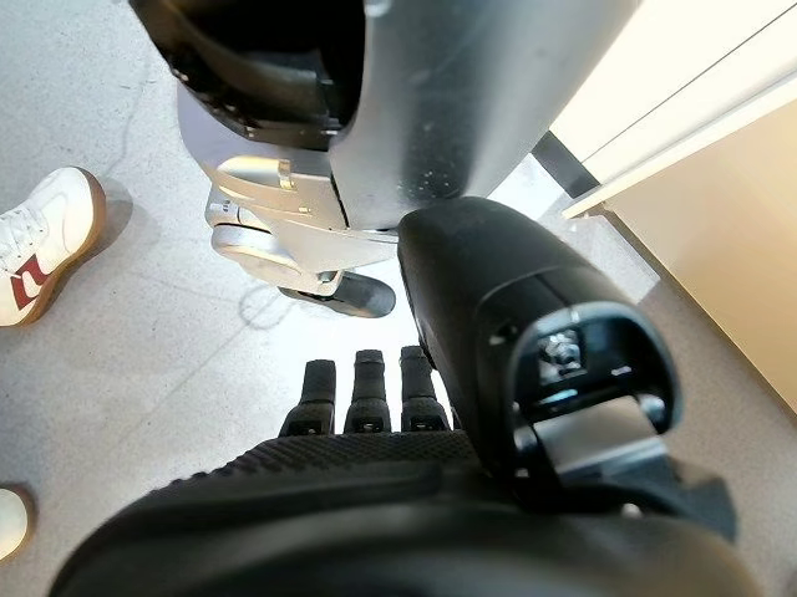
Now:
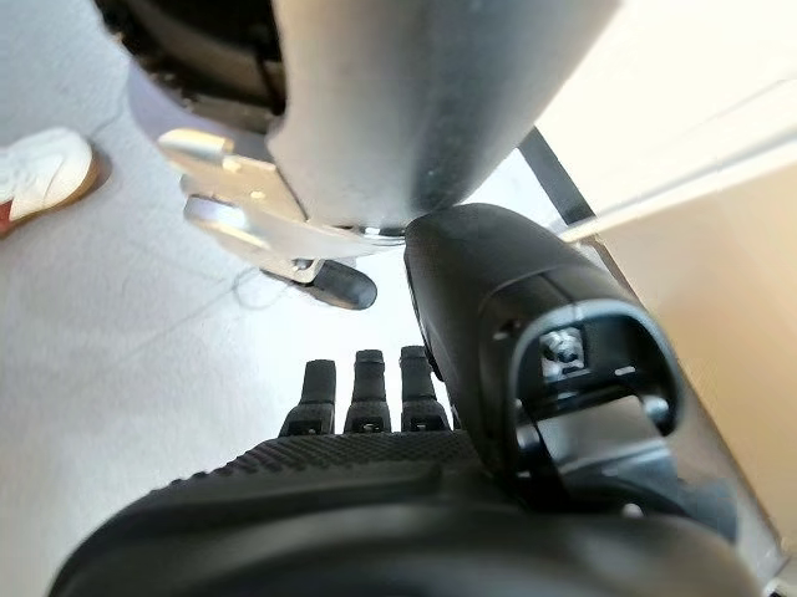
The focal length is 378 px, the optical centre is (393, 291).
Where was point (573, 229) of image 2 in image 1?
[579, 202]
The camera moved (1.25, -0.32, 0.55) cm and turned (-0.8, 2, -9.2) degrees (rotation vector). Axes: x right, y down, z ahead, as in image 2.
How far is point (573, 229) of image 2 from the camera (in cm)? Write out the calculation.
In image 1: (579, 202)
Lens distortion: small
Corrected for the turn = (579, 202) rotated by (0.8, -2, 9.2) degrees = (575, 227)
Shift in x = 575 - 573 = 2 px, too small to triangulate
Depth ~ 79.2 cm
